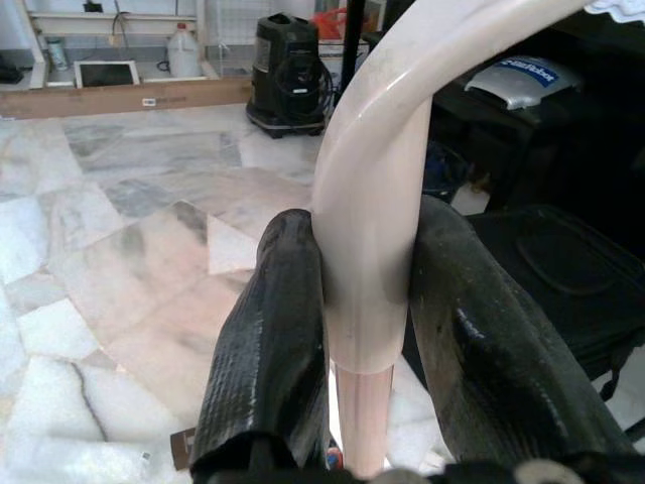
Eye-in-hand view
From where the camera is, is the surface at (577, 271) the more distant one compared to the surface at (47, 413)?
Yes.
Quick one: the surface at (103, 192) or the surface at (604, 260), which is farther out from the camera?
The surface at (103, 192).
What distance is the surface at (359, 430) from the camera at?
13 cm.
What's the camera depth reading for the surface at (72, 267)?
99 cm.
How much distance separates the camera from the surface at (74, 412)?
74 cm.
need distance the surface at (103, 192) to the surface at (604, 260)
133 cm.
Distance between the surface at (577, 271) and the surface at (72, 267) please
115 cm.
